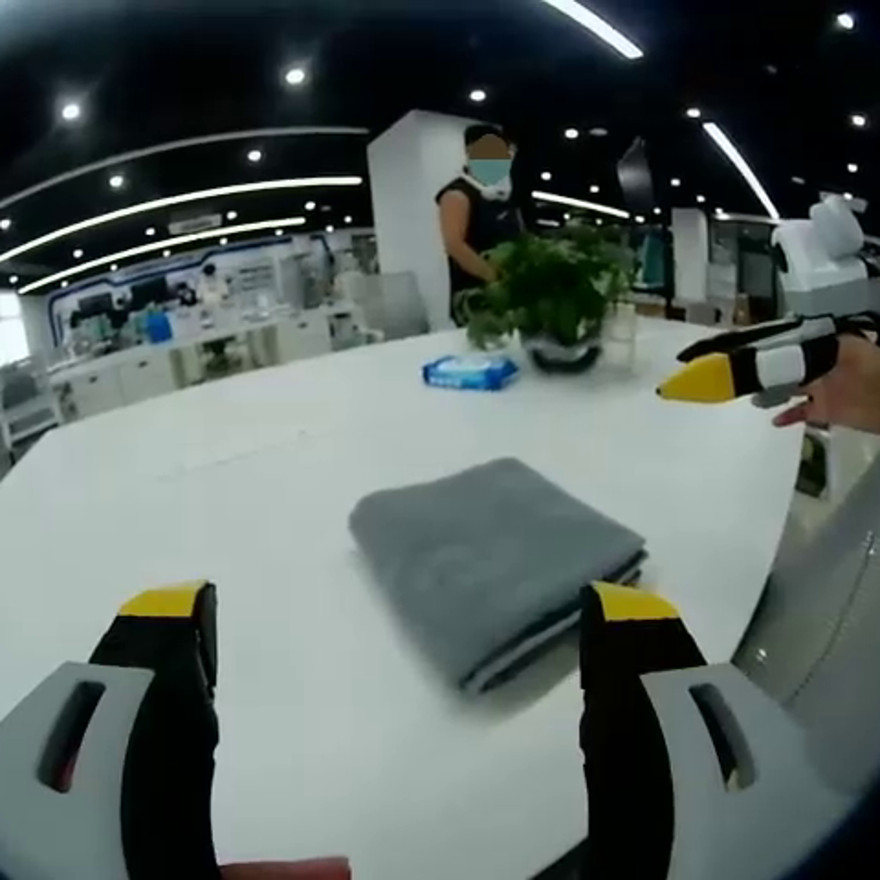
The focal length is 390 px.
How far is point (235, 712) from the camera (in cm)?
17.5
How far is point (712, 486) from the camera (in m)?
0.317
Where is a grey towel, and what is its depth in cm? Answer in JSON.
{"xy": [481, 554], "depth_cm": 24.6}
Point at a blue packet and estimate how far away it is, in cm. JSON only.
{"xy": [457, 371], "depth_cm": 72.2}
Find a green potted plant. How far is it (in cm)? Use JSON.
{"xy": [554, 292], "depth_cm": 65.8}
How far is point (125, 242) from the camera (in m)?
4.331
